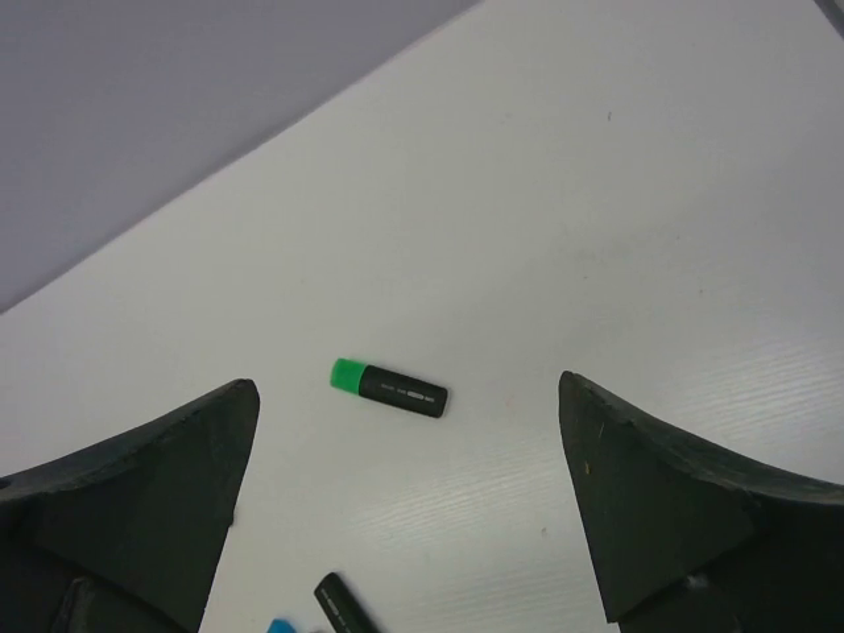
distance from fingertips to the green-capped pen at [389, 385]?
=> I estimate 26.6 cm.
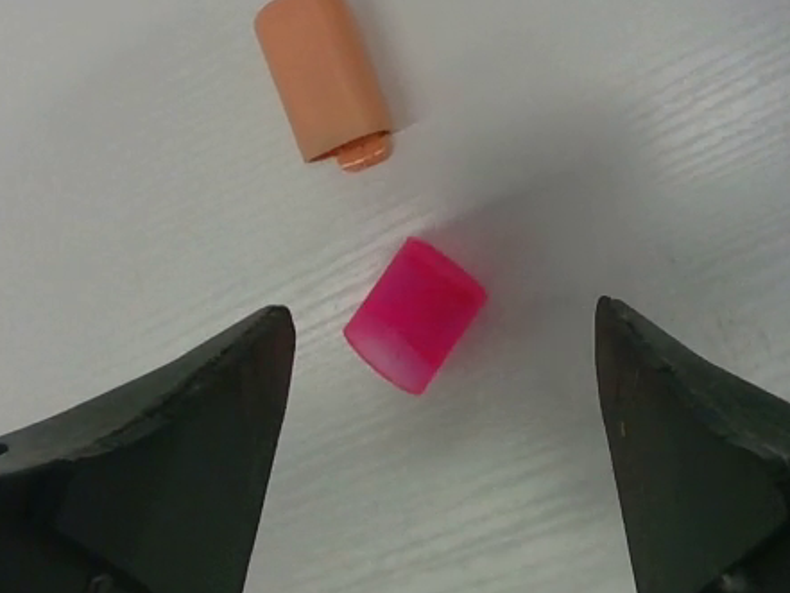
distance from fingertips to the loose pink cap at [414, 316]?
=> I estimate 2.6 cm.
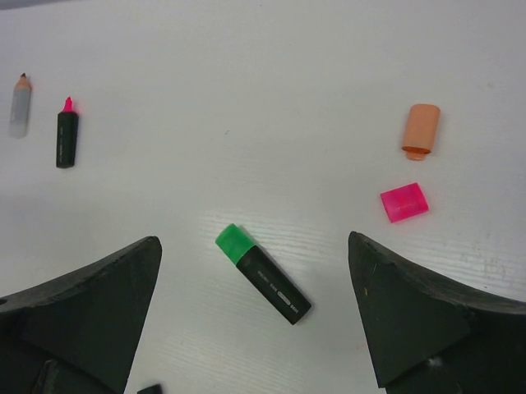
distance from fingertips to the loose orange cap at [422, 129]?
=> I estimate 18.7 cm.
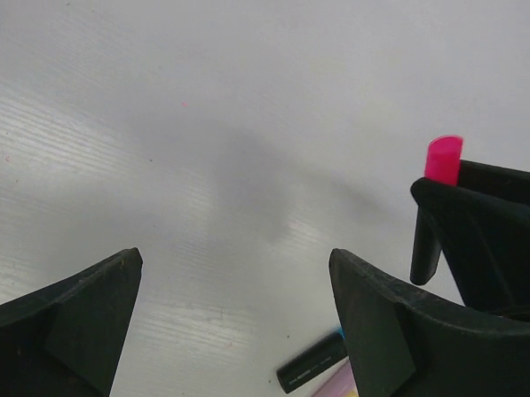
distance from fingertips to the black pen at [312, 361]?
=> I estimate 22.5 cm.
